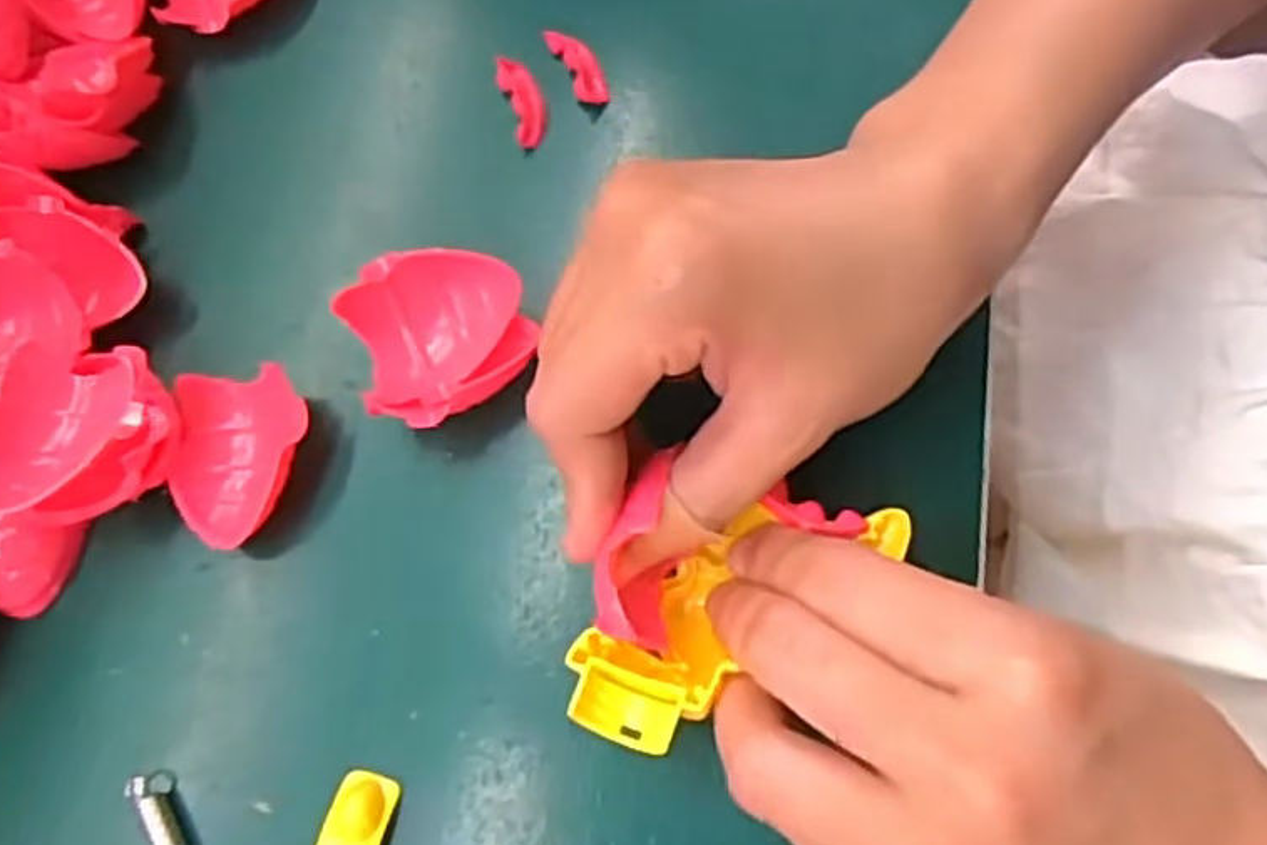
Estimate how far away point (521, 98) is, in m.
0.305
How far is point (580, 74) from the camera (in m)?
0.305
